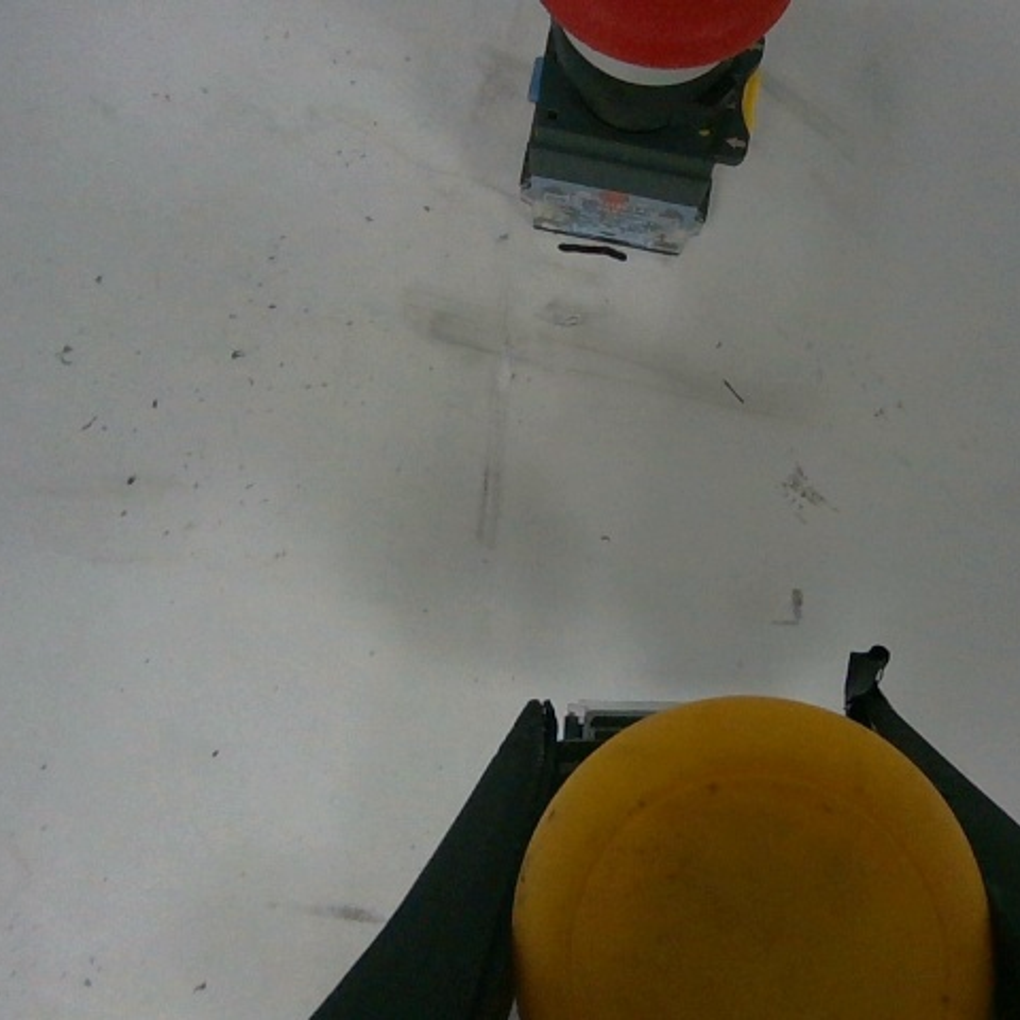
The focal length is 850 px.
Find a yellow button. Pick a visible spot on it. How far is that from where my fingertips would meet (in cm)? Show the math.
Where the fingertips would meet: at (666, 710), depth ≈ 10.0 cm
Yellow button: at (749, 859), depth ≈ 6.5 cm
Ahead = object depth − fingertip depth = 6.5 − 10.0 = -3.5 cm
Right of the fingertips ≈ 0.4 cm
Down from the fingertips ≈ 0.4 cm
Distance = √(ahead² + right² + down²) = √((-3.5)² + 0.4² + 0.4²) = 3.5 cm
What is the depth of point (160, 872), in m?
0.169
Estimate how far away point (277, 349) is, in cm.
17.6
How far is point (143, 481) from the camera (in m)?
0.173
